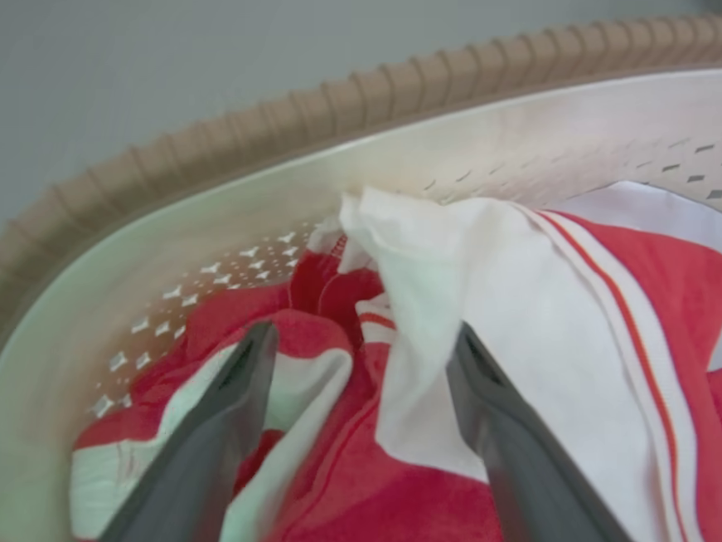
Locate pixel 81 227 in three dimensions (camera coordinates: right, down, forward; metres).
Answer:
(-0.063, -0.010, 0.089)

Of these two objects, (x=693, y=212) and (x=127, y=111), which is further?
(x=127, y=111)

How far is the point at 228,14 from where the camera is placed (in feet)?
0.831

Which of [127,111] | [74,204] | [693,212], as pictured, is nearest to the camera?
[74,204]

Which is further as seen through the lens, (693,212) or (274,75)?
(274,75)

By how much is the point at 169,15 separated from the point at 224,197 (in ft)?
0.723

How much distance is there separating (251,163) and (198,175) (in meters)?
0.013

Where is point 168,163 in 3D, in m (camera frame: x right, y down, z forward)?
(-0.042, -0.024, 0.089)

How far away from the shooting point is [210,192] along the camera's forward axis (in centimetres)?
9.6

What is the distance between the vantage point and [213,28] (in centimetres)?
25.1

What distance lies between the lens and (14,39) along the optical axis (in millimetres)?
232

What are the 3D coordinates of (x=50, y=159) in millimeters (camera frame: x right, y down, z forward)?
(-177, -64, 226)

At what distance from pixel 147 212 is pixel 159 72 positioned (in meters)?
0.193

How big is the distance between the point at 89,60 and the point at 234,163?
0.219 m

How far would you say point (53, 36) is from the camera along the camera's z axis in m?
0.236

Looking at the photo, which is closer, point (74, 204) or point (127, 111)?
point (74, 204)

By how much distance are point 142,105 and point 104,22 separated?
58mm

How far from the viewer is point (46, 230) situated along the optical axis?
0.278ft

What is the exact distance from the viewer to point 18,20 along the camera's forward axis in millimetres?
234

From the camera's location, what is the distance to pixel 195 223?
10.0 centimetres

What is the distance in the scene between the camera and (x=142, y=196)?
9.2 centimetres

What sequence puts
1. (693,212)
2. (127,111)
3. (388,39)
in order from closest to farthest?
(693,212) → (127,111) → (388,39)

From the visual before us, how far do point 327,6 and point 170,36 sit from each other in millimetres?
99
